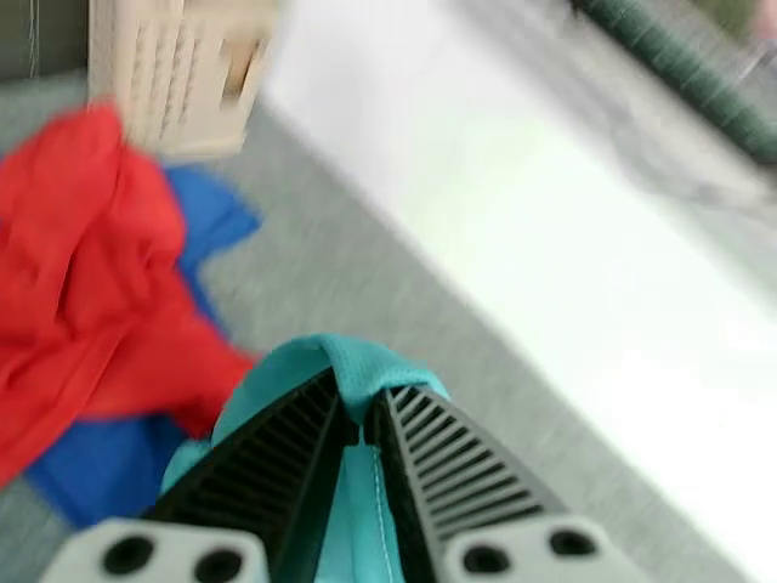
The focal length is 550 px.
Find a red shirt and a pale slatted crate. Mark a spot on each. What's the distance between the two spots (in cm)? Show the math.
Red shirt: pixel (85, 279), depth: about 36.7 cm
Pale slatted crate: pixel (182, 73), depth: about 44.6 cm
Gap in the image plane: about 17.1 cm
Depth gap = 44.6 - 36.7 = 7.9 cm
Straight-line distance = sqrt(gap in the image plane^2 + depth gap^2) = sqrt(17.1^2 + 7.9^2) = 18.8 cm
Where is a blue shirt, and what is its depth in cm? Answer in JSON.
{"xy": [213, 219], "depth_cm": 48.5}
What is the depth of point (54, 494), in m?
0.329
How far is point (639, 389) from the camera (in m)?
0.530
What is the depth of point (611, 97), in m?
0.441
